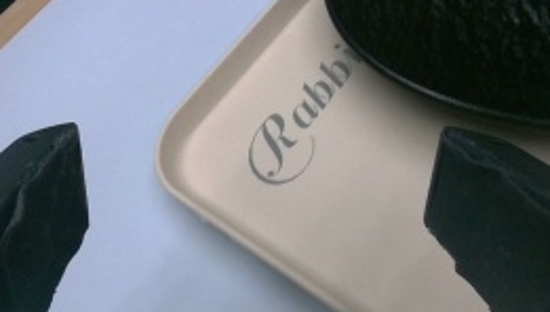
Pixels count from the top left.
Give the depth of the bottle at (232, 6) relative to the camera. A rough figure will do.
bottle not found

Find the white worktop and give the pixel.
(138, 45)

